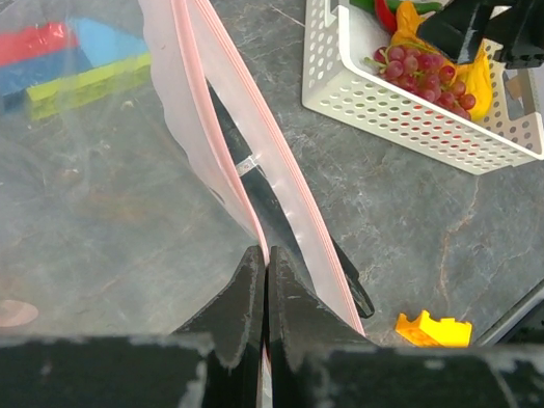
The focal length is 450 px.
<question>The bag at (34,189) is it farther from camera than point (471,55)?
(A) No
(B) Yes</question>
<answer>A</answer>
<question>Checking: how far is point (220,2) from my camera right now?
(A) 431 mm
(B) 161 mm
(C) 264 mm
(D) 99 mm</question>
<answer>A</answer>
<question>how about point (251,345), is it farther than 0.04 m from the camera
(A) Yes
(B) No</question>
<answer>A</answer>
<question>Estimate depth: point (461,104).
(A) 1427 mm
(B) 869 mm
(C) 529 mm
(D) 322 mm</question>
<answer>C</answer>
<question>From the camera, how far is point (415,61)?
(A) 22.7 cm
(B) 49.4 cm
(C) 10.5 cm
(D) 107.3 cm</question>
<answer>B</answer>
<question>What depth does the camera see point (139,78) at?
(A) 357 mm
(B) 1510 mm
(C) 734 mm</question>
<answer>A</answer>
